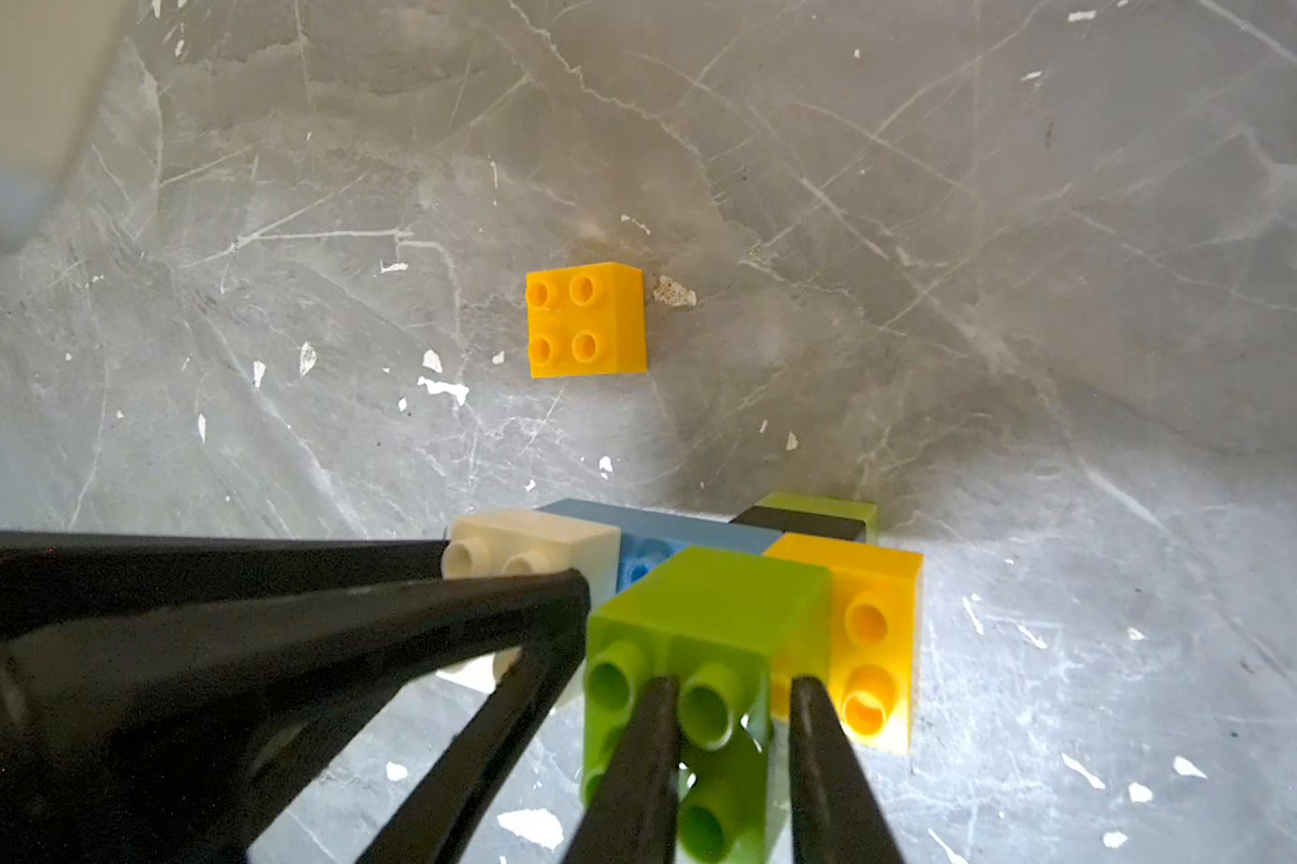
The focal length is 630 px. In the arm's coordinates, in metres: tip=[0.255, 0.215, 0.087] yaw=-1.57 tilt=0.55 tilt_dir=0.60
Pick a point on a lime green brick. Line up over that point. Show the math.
Lime green brick: at (831, 507)
Spot straight below the gripper: (732, 708)
Gap right in the image ~ 0.002 m
Gap up in the image ~ 0.011 m
Image right, in the arm's axes = (cos(yaw), sin(yaw)) = (cos(-1.57), sin(-1.57)) = (0.001, -1.000)
Image up, in the arm's axes = (-sin(yaw), cos(yaw)) = (1.000, 0.001)
Move = gap right * image right + gap up * image up = 0.002 * (0.001, -1.000) + 0.011 * (1.000, 0.001) = (0.011, -0.002) m
New position = tip + move = (0.255, 0.215) + (0.011, -0.002) = (0.266, 0.213) m
Distance to move = sqrt(0.011**2 + (-0.002)**2) = 0.011 m
Already lined up (within 0.02 m)? 0.011 < 0.02, so yes
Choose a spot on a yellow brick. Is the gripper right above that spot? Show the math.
Yellow brick: at (588, 336)
Spot straight below the gripper: (732, 708)
Gap right in the image ~ -0.066 m
Gap up in the image ~ 0.052 m
Image right, in the arm's axes = (cos(yaw), sin(yaw)) = (cos(-1.57), sin(-1.57)) = (0.001, -1.000)
Image up, in the arm's axes = (-sin(yaw), cos(yaw)) = (1.000, 0.001)
Move = gap right * image right + gap up * image up = -0.066 * (0.001, -1.000) + 0.052 * (1.000, 0.001) = (0.052, 0.066) m
New position = tip + move = (0.255, 0.215) + (0.052, 0.066) = (0.307, 0.281) m
Distance to move = sqrt(0.052**2 + 0.066**2) = 0.084 m
Lined up (within 0.02 m)? 0.084 >= 0.02, so no
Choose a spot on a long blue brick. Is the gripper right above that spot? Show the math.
Long blue brick: at (657, 534)
Spot straight below the gripper: (732, 708)
Gap right in the image ~ -0.028 m
Gap up in the image ~ 0.012 m
Image right, in the arm's axes = (cos(yaw), sin(yaw)) = (cos(-1.57), sin(-1.57)) = (0.001, -1.000)
Image up, in the arm's axes = (-sin(yaw), cos(yaw)) = (1.000, 0.001)
Move = gap right * image right + gap up * image up = -0.028 * (0.001, -1.000) + 0.012 * (1.000, 0.001) = (0.012, 0.028) m
New position = tip + move = (0.255, 0.215) + (0.012, 0.028) = (0.267, 0.243) m
Distance to move = sqrt(0.012**2 + 0.028**2) = 0.030 m
Lined up (within 0.02 m)? 0.030 >= 0.02, so no
